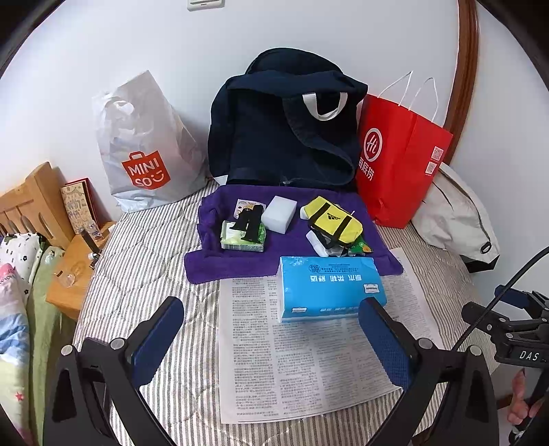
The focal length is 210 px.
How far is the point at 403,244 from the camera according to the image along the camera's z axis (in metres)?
0.430

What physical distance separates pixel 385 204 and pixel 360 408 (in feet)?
1.314

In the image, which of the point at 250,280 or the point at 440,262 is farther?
the point at 440,262

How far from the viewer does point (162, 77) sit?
369 millimetres

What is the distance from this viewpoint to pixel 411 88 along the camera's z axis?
0.406 metres

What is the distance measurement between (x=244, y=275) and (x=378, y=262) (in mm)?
239

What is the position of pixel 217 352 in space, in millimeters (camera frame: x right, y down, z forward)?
(-74, 158, 254)

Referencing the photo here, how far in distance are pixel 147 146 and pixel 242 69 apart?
30.2 cm

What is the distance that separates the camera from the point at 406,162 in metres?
0.339

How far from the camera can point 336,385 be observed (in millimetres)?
226

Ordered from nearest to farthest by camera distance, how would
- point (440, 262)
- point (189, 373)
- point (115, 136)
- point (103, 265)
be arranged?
1. point (189, 373)
2. point (115, 136)
3. point (103, 265)
4. point (440, 262)

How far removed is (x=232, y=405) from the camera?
0.662 feet

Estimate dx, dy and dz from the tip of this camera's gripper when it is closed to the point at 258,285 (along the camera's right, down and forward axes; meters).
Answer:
(-0.020, 0.042, 0.208)

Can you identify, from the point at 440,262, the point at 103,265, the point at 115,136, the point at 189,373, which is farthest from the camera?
the point at 440,262

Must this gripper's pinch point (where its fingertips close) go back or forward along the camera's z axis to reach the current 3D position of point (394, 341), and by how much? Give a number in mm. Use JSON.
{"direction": "back", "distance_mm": 62}

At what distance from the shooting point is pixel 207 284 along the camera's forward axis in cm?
33.2

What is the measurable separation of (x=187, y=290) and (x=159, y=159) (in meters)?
0.256

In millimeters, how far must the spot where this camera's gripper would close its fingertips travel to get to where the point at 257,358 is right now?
179

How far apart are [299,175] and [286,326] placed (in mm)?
353

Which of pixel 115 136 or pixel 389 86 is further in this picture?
pixel 389 86

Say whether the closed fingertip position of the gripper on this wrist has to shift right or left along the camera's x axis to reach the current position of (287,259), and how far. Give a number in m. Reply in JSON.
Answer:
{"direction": "right", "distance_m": 0.023}

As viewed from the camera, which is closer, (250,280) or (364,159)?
(250,280)

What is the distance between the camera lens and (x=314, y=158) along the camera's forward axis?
1.621ft

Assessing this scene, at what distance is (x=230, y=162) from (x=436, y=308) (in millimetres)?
570

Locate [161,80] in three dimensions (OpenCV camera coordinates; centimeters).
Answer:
(-28.3, -40.8, 37.5)

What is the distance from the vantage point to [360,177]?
1.639ft

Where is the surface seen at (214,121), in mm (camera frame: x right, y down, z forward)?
(-134, -278, 434)
